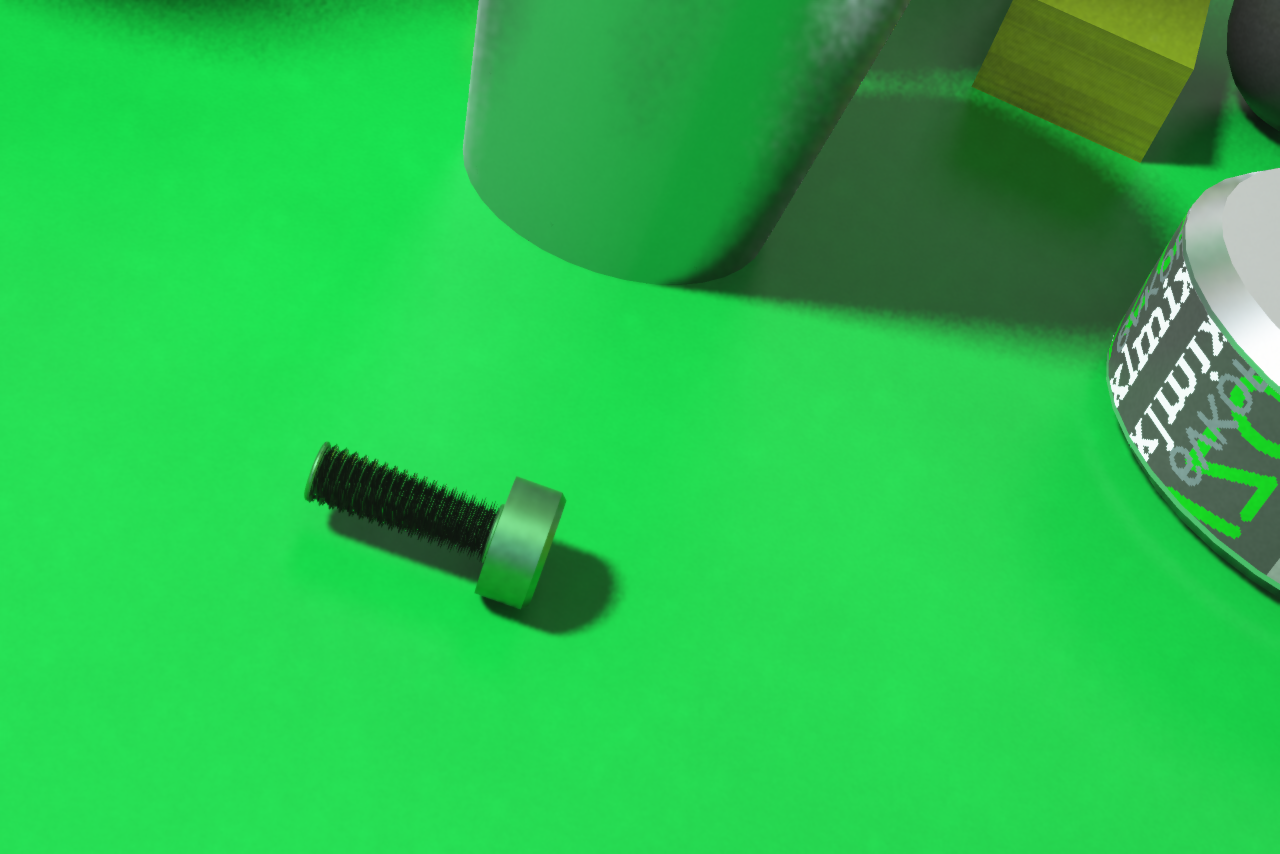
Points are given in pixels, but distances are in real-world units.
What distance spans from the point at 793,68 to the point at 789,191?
0.032m

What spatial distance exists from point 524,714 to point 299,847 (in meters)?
0.032

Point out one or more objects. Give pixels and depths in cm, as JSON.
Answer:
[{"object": "bolt", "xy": [419, 508], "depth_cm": 20.7}]

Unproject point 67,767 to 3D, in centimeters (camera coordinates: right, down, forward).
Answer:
(-6.0, 3.5, 17.9)

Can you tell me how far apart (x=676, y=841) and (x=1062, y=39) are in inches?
8.20

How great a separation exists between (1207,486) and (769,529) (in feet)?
0.227

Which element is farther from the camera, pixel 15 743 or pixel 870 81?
pixel 870 81

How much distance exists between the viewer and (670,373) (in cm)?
25.6

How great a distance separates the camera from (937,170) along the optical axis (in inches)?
12.75

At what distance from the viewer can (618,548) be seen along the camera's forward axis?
0.226 meters

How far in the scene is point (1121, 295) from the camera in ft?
1.016

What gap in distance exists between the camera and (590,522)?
0.228 metres

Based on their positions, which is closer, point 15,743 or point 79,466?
point 15,743

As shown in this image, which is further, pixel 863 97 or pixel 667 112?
pixel 863 97

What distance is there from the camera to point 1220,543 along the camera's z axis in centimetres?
25.6

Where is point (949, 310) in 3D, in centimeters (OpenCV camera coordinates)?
(5.2, -2.0, 29.0)

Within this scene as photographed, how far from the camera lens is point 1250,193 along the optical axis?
0.902ft

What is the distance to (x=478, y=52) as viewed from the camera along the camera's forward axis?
26.5 centimetres
